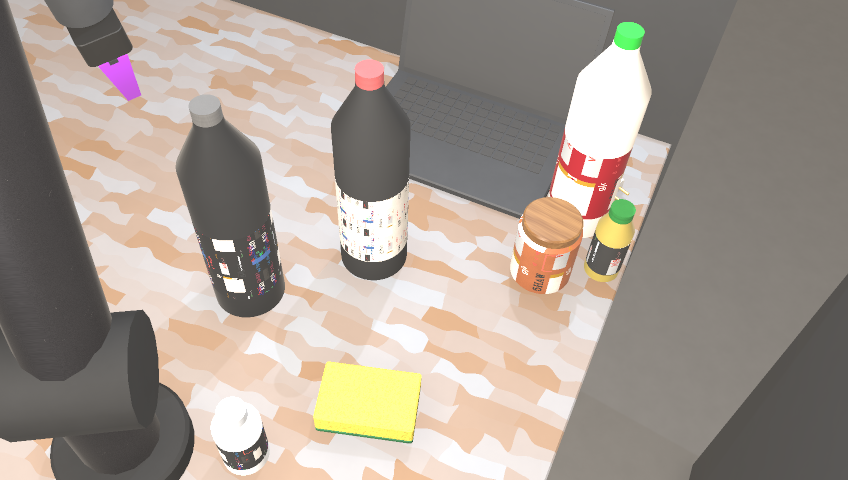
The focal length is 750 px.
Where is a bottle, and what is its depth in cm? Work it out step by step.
Pixel: (611, 242)
Edges: (594, 233), (628, 246)
Apparent size = √((628 − 594)² + (246 − 233)²) = 36 px
True size ≈ 4.4 cm
Depth = focal length × true size ÷ apparent size = 750 × 4.4 ÷ 36 = 91.7 cm
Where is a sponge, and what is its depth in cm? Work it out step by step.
Pixel: (368, 402)
Edges: (318, 395), (417, 408)
Apparent size = √((417 − 318)² + (408 − 395)²) = 100 px
True size ≈ 11.2 cm
Depth = focal length × true size ÷ apparent size = 750 × 11.2 ÷ 100 = 84.0 cm
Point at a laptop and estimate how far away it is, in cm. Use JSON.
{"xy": [493, 92], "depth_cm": 118.8}
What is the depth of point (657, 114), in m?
1.22
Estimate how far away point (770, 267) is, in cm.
222.1
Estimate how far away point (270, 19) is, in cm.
132.8
